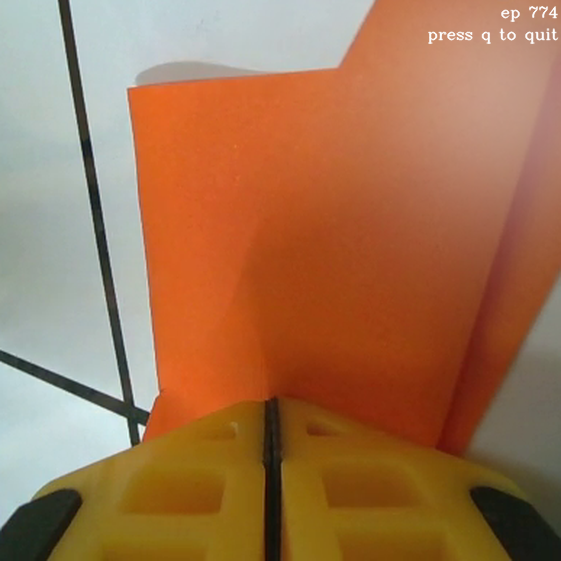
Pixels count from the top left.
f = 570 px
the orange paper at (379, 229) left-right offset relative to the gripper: right by 0.5 inches
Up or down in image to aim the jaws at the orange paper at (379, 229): up
